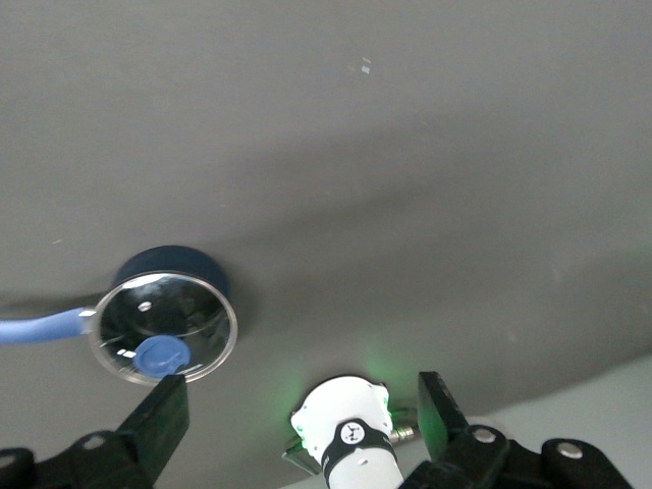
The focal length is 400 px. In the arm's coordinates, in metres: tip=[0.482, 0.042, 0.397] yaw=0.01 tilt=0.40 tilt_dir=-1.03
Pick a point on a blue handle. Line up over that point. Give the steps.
Blue handle: pixel (62, 325)
Spot straight below the gripper: (256, 173)
Gap right in the image ≈ -0.248 m
Gap up in the image ≈ -0.147 m
Image right, in the arm's axes = (cos(yaw), sin(yaw)) = (cos(0.01), sin(0.01)) = (1.000, 0.010)
Image up, in the arm's axes = (-sin(yaw), cos(yaw)) = (-0.010, 1.000)
Move = gap right × image right + gap up × image up = -0.248 × (1.000, 0.010) + (-0.147) × (-0.010, 1.000) = (-0.247, -0.149) m
Target = tip + move = (0.482, 0.042) + (-0.247, -0.149) = (0.235, -0.107) m
Distance to move = √((-0.247)² + (-0.149)²) = 0.288 m
Lined up to begin with (within 0.02 m)? 0.288 ≥ 0.02, so no
